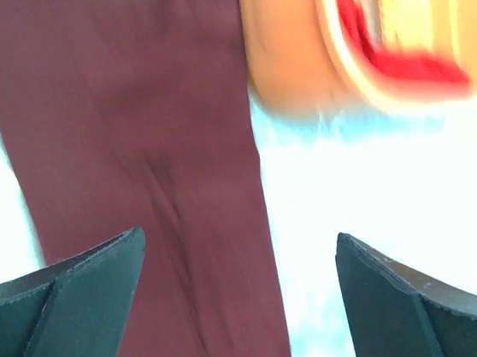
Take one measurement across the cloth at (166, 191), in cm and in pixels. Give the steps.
Physical span ≈ 23.5 cm
Edge pixels: (31, 212), (259, 178)
Span in pixels = √((259 - 31)² + (212 - 178)²) = 231 px
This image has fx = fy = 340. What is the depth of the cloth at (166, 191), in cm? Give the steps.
Distance = focal length × physical span / span in pixels = 340 × 23.5 / 231 = 34.6 cm
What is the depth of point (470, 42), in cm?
49.4
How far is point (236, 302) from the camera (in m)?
0.390
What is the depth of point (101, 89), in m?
0.319
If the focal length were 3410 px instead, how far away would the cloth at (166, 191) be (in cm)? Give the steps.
Distance = focal length × physical span / span in pixels = 3410 × 23.5 / 231 = 346.9 cm
